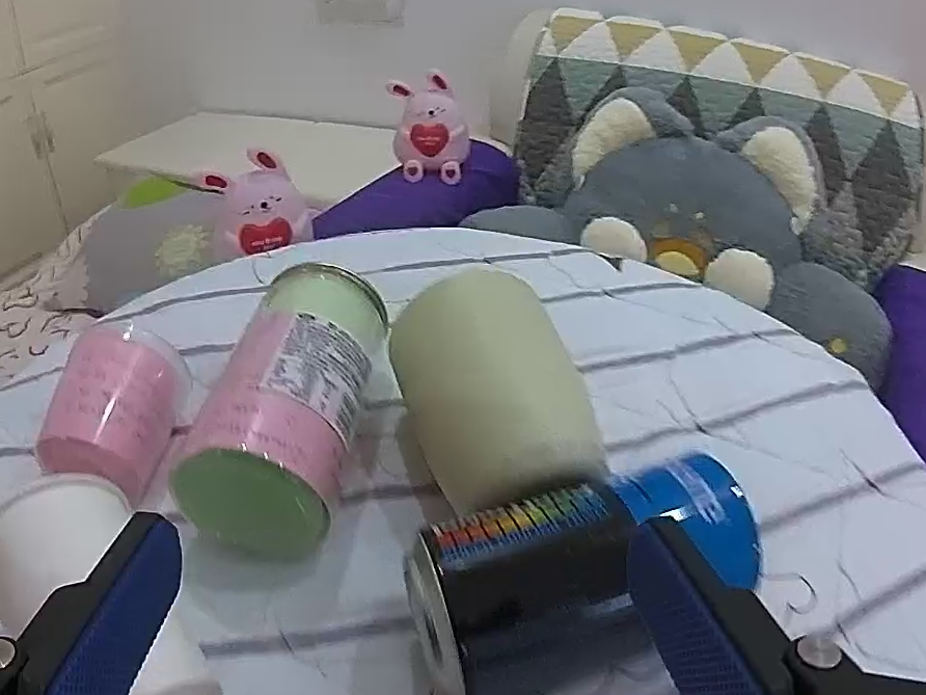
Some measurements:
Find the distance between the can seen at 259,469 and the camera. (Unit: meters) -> 0.222 m from the camera.
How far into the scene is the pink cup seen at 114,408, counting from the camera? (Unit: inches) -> Roughly 10.3 in.
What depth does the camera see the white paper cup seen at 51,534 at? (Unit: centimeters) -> Close to 18.5 cm.
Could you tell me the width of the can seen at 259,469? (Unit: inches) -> Maybe 2.3 in.
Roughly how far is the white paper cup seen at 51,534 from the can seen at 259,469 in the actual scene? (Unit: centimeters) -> Best guess: 7.8 cm.
